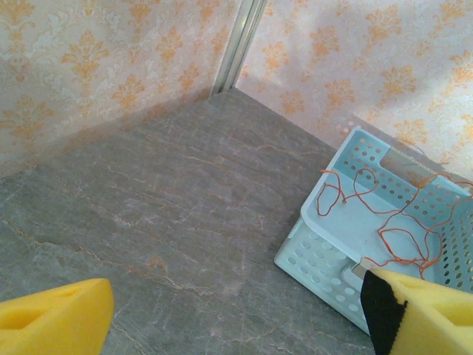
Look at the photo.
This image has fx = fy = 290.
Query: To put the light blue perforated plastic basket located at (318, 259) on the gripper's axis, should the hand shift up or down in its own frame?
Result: Down.
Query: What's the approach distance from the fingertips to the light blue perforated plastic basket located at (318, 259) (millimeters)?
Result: About 148mm.
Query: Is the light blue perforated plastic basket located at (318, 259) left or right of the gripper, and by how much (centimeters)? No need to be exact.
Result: 8cm right.
